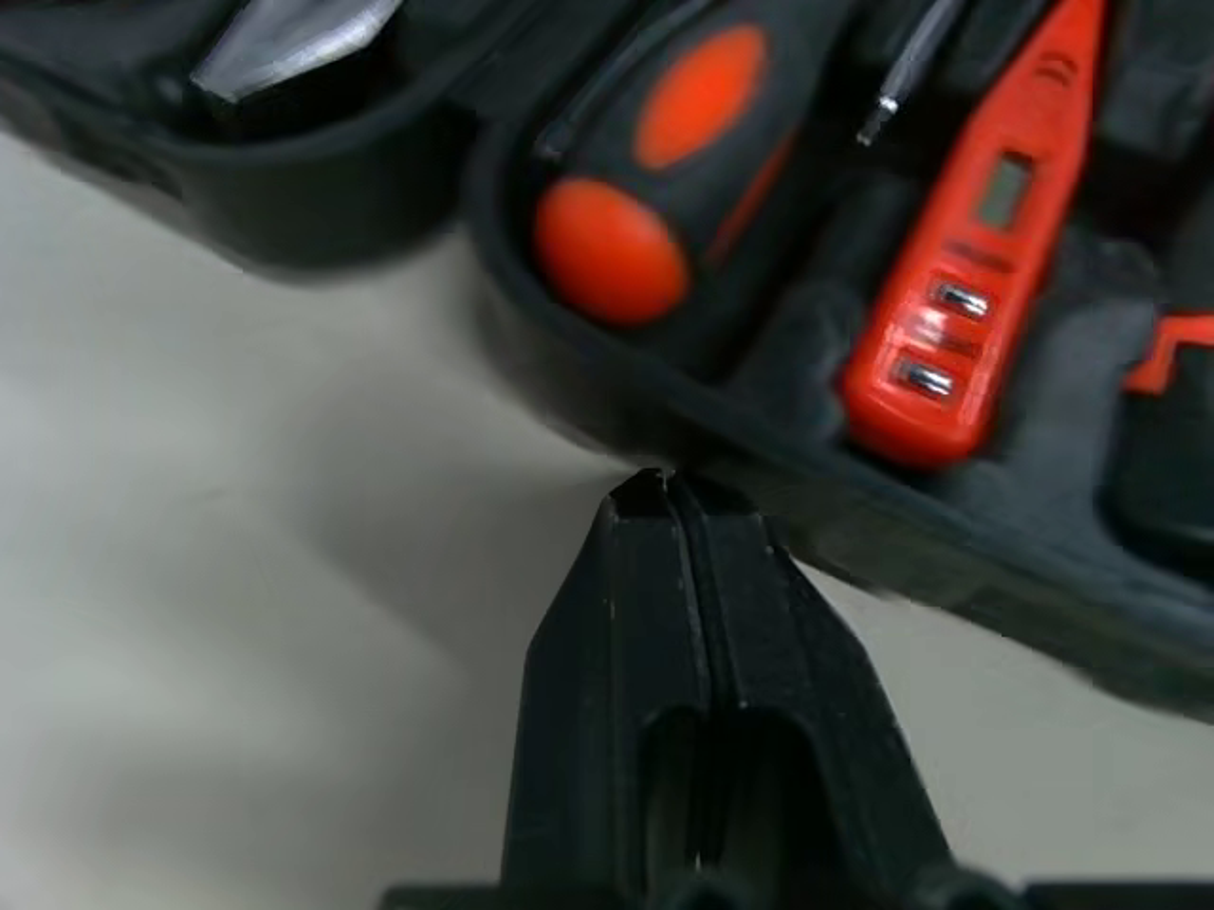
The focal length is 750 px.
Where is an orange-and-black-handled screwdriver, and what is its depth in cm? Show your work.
Pixel: (676, 160)
Edge pixels: (611, 90), (771, 186)
Apparent size = sqrt((771 - 611)^2 + (186 - 90)^2) = 187 px
True size ≈ 2.5 cm
Distance from the camera = focal length * true size / apparent size = 750 * 2.5 / 187 = 10.0 cm
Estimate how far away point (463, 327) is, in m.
0.115
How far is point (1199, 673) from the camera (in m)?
0.087
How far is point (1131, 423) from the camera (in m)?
0.096
